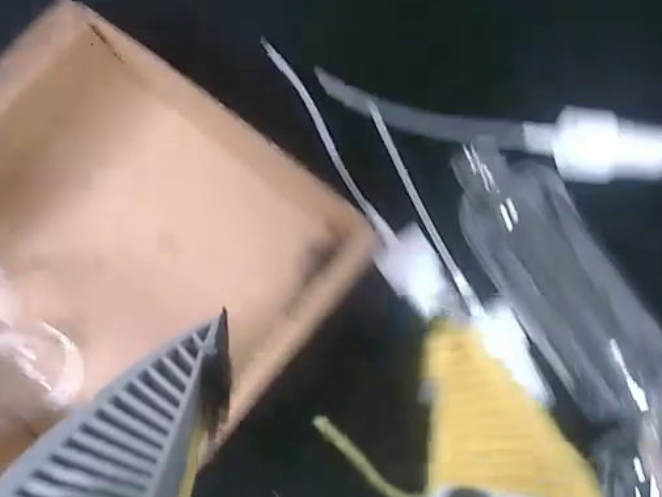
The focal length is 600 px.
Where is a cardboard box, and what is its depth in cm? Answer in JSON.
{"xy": [135, 209], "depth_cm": 27.8}
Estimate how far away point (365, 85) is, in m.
0.275
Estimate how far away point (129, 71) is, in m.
0.283
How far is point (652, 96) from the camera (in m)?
0.261
